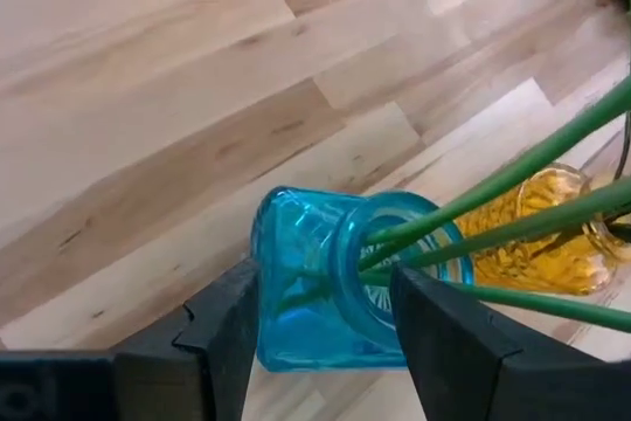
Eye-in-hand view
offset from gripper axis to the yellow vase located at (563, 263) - 13.3 cm right and 3.9 cm down
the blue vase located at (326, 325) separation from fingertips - 3.5 cm
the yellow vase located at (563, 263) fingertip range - 16.2 cm
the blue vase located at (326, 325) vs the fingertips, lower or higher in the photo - lower
